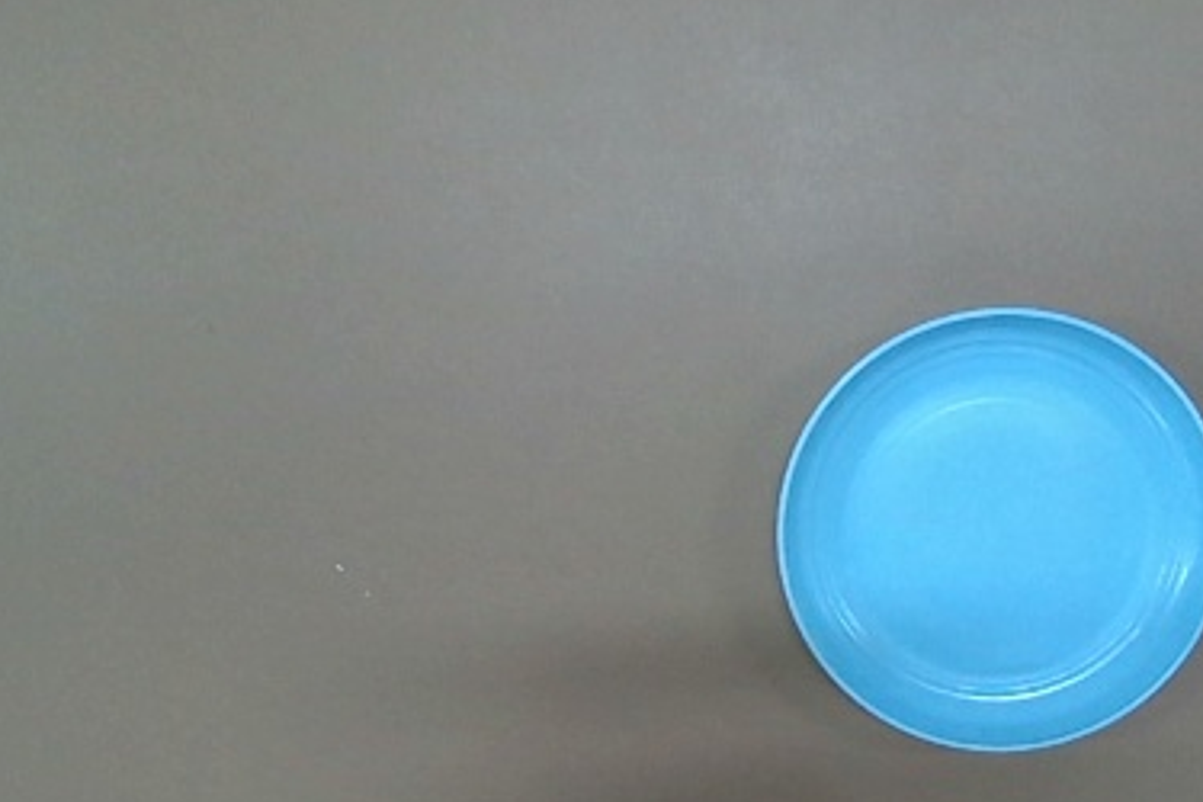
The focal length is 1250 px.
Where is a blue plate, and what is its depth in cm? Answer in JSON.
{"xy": [1002, 502], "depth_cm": 56.3}
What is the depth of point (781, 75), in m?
0.551
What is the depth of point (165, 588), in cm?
59.1
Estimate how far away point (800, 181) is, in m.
0.556
